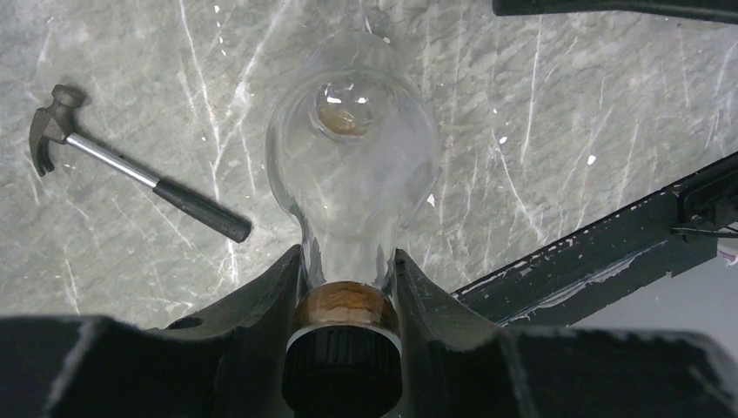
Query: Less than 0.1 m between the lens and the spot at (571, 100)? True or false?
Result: false
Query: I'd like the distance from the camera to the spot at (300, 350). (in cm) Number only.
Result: 9.1
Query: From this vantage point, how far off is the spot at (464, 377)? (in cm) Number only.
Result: 4.5
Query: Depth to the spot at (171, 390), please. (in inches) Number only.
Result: 1.7
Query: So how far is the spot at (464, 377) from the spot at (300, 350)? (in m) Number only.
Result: 0.056
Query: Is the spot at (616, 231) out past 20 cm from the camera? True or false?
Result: true
